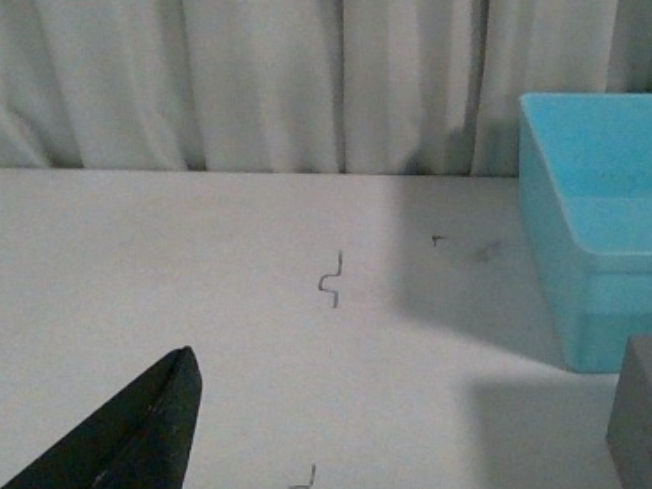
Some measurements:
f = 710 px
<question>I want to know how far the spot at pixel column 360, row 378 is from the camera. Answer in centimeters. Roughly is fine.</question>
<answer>46</answer>
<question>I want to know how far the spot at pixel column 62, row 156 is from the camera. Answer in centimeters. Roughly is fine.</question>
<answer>70</answer>
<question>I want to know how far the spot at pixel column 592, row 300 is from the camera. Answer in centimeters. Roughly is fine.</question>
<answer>41</answer>
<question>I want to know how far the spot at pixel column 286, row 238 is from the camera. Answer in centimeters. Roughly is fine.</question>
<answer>59</answer>
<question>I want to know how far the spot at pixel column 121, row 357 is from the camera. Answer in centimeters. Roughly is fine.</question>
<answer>49</answer>
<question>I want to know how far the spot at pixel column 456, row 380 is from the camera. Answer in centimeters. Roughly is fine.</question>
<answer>45</answer>
